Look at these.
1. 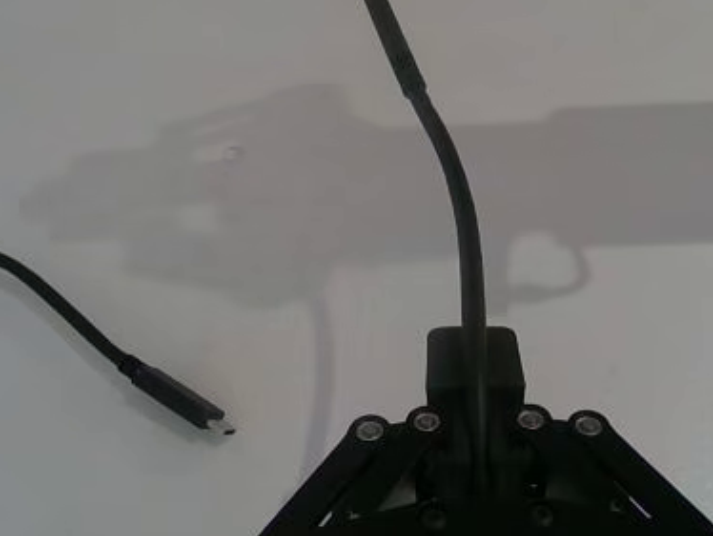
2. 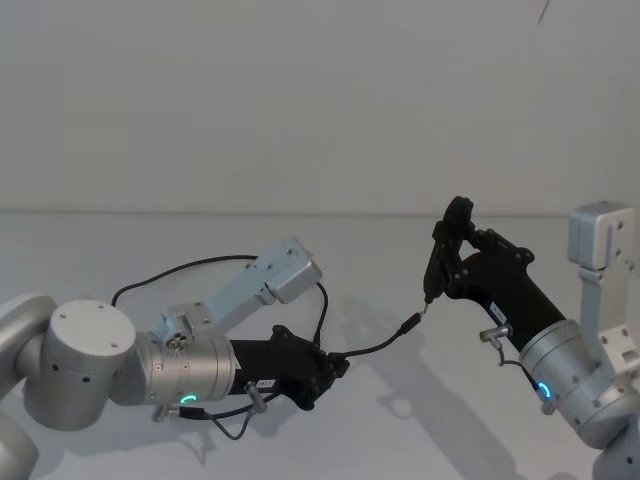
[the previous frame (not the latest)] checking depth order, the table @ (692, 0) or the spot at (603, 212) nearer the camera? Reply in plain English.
The table @ (692, 0) and the spot at (603, 212) differ in depth, and the closer of them is the spot at (603, 212).
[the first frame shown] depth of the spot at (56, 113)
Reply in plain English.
From the lens, the spot at (56, 113) is about 30.6 cm away.
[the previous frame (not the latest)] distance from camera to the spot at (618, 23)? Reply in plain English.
The camera is separated from the spot at (618, 23) by 33.8 cm.
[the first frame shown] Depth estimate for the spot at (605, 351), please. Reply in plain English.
The camera is separated from the spot at (605, 351) by 24.1 cm.
